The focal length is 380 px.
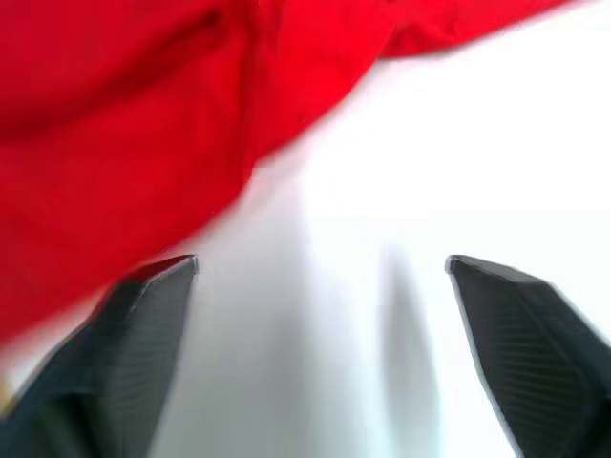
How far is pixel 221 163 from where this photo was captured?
0.431ft

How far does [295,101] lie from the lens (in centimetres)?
13.9

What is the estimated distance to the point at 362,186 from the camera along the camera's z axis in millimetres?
139

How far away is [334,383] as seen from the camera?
0.11 metres

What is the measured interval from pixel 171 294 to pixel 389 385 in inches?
2.77

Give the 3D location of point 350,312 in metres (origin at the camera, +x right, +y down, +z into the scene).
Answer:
(0.015, 0.027, 0.121)

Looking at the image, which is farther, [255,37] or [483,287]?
[255,37]

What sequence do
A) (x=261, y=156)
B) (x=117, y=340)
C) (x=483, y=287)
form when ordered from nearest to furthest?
(x=117, y=340), (x=483, y=287), (x=261, y=156)

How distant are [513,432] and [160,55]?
156mm

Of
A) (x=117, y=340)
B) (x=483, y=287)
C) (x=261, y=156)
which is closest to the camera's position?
(x=117, y=340)

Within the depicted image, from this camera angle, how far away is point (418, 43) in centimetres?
15.9

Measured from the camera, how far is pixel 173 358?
83 mm

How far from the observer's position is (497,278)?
76mm

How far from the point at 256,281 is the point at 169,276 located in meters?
0.05

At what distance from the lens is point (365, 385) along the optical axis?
0.368ft

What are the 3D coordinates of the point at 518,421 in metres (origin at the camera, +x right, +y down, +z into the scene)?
(0.040, 0.037, 0.070)

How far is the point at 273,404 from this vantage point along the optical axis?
0.354 feet

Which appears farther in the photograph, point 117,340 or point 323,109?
point 323,109

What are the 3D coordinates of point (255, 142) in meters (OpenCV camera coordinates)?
(-0.018, -0.030, 0.133)

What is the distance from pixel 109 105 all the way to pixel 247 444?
0.395ft

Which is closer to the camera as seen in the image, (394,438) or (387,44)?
(394,438)

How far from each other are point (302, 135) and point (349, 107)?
0.03 m
